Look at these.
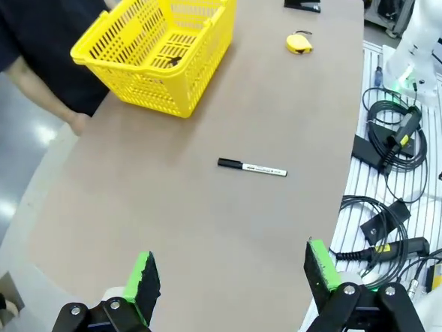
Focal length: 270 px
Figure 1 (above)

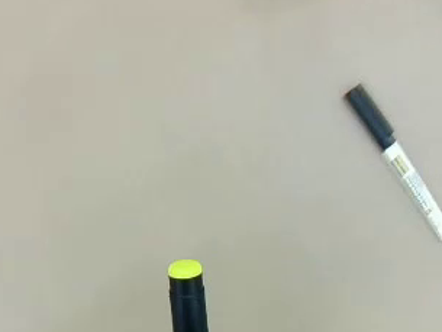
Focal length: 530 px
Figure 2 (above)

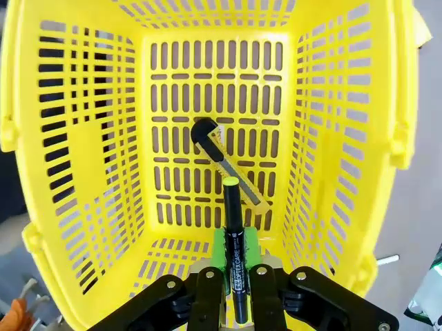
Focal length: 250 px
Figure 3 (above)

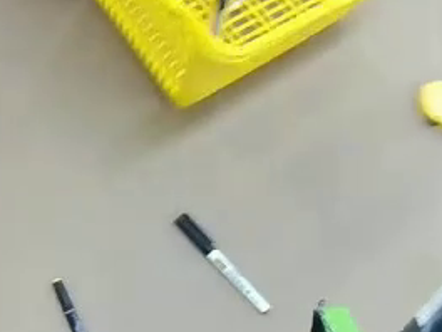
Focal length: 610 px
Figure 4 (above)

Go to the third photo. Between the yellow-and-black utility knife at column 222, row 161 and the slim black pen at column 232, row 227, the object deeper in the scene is the yellow-and-black utility knife.
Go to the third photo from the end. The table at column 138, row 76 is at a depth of 39 centimetres.
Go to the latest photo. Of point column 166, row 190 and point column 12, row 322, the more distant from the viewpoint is point column 166, row 190.
